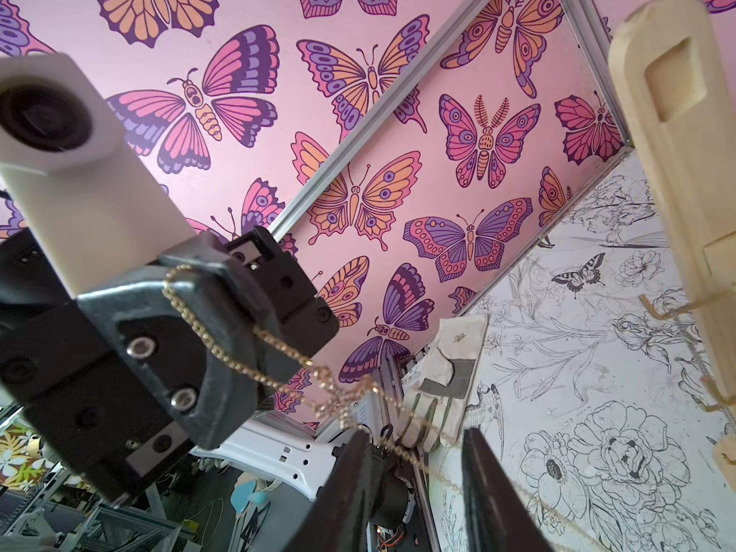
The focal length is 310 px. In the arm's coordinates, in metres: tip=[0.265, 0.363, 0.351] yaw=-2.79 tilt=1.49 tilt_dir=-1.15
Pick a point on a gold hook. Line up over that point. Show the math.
Gold hook: pixel (733, 290)
Where the gripper would land: below the image
Error right in the image ≈ 0.113 m
Error up in the image ≈ 0.059 m
Image right, in the arm's axes = (cos(yaw), sin(yaw)) = (cos(-2.79), sin(-2.79)) = (-0.939, -0.344)
Image up, in the arm's axes = (-sin(yaw), cos(yaw)) = (0.344, -0.939)
Move = error right · image right + error up · image up = 0.113 · (-0.939, -0.344) + 0.059 · (0.344, -0.939) = (-0.086, -0.094) m
New position = tip + move = (0.265, 0.363) + (-0.086, -0.094) = (0.179, 0.269) m
Distance to move = √((-0.086)² + (-0.094)²) = 0.127 m
Already lined up (within 0.02 m)? 0.127 ≥ 0.02, so no
